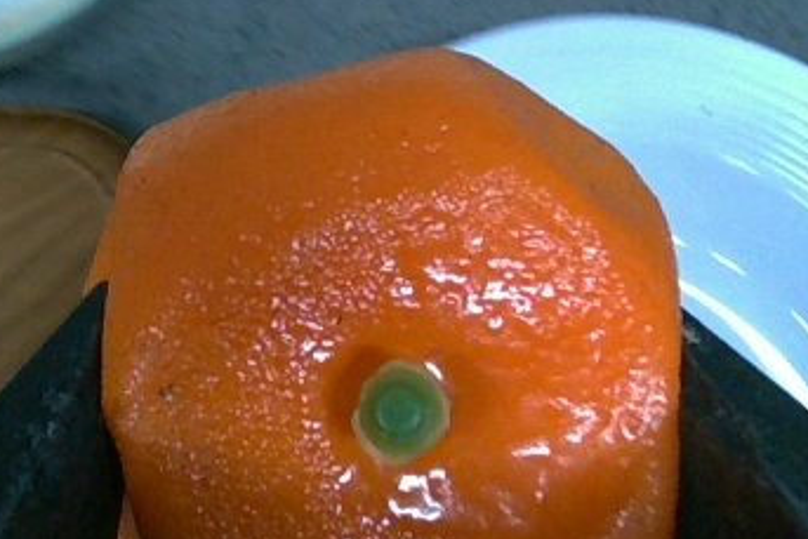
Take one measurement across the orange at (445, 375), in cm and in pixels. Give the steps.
Physical size ≈ 5.1 cm
Opposite edges: (104, 375), (677, 375)
Size in pixels = 677 - 104 = 573 px
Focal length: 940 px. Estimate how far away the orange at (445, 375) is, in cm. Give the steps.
Depth = focal length · physical size / size in pixels = 940 · 5.1 / 573 = 8.4 cm
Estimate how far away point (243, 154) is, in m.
0.091
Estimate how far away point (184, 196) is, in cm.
9.1
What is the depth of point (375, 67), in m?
0.099
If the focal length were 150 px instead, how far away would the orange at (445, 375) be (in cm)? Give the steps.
Depth = focal length · physical size / size in pixels = 150 · 5.1 / 573 = 1.3 cm
